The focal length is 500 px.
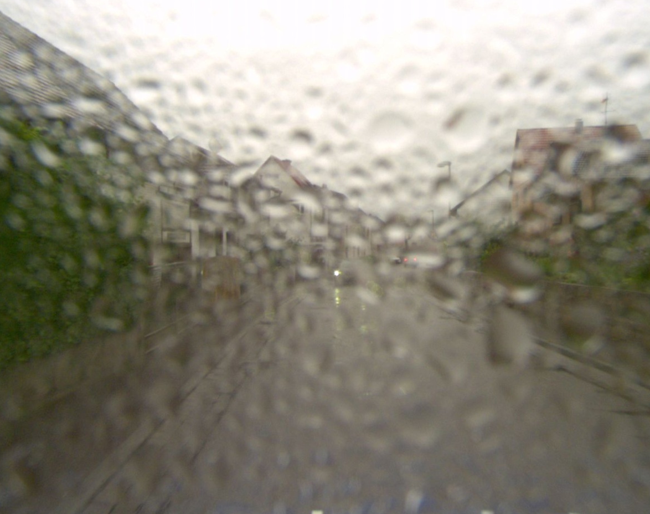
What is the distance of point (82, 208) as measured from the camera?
6.54m

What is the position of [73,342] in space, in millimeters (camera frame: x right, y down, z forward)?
(-2804, 948, 5563)

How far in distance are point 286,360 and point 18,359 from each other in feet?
14.2

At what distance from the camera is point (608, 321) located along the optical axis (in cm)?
952

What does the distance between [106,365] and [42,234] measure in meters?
2.45

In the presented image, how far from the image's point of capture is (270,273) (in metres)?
23.7

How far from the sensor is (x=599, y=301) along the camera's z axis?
9.87 m

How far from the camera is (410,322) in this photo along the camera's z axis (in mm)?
12837

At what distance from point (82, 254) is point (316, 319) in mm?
8877

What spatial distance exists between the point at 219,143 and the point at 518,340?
22.3 metres

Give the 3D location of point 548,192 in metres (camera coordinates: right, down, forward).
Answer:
(13.73, -3.93, 31.25)

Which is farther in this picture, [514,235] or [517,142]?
[517,142]

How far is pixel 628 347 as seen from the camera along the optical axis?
28.9 feet

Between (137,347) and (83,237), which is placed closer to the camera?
(83,237)

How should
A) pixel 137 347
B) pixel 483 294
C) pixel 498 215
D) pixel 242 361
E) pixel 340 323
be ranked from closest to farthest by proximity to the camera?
pixel 137 347, pixel 242 361, pixel 340 323, pixel 483 294, pixel 498 215

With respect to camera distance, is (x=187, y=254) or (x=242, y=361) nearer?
(x=242, y=361)

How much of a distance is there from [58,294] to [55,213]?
3.32 ft

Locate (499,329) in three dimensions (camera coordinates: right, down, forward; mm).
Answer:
(3990, 1664, 11617)

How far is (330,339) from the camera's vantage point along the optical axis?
10.6 meters

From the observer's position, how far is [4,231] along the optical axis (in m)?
4.32

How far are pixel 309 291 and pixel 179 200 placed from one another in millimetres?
8209

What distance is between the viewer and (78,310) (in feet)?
18.4

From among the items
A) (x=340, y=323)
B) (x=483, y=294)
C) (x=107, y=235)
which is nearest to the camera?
(x=107, y=235)
